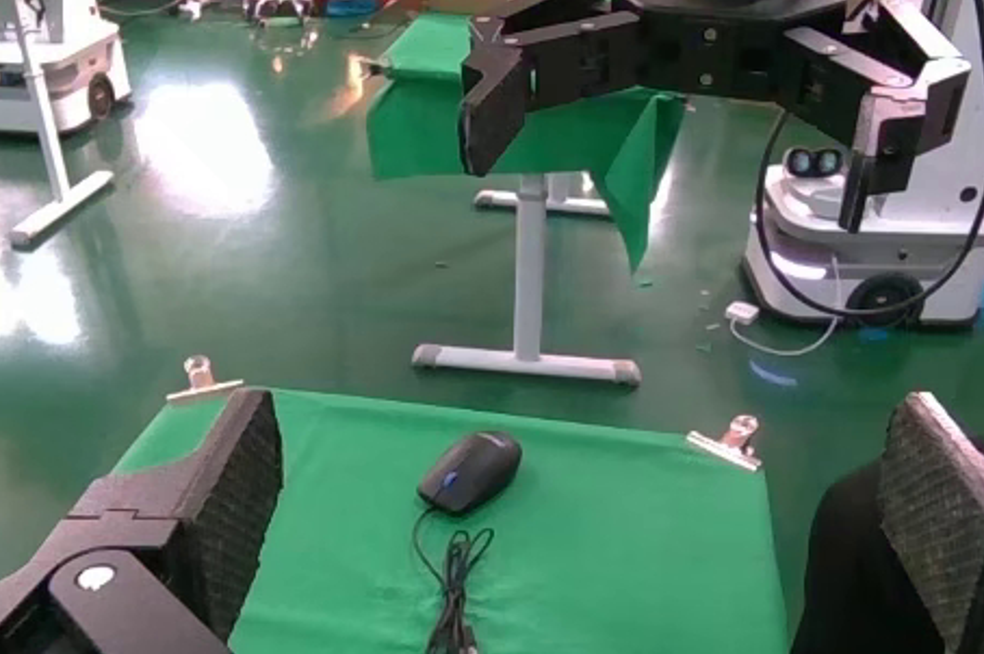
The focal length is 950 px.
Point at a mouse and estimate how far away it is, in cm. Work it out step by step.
Location: (469, 471)
Opposite edges: (435, 510), (509, 436)
Size in the image = sqrt((509 - 435)^2 + (510 - 436)^2) = 105 px
Actual size ≈ 9.0 cm
Depth = focal length * actual size / size in the image = 950 * 9.0 / 105 = 81.4 cm
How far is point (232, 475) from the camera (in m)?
0.135
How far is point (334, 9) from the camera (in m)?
4.073
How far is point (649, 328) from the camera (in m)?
2.135
